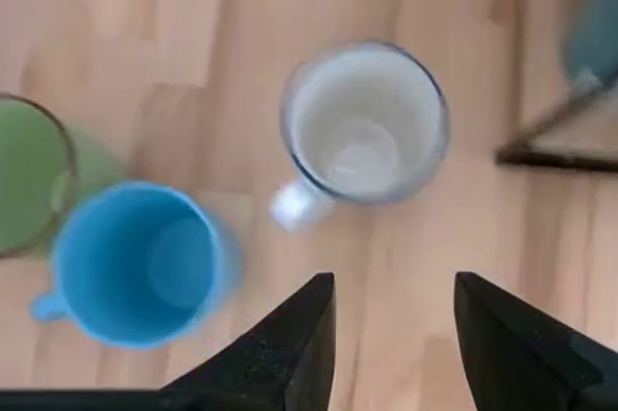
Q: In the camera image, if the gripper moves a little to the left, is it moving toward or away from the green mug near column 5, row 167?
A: toward
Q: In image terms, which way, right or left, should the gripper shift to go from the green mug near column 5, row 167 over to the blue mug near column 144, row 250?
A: right
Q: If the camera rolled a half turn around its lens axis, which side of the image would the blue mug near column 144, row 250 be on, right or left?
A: right
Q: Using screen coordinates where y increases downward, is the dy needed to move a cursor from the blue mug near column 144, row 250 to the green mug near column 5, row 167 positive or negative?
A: negative
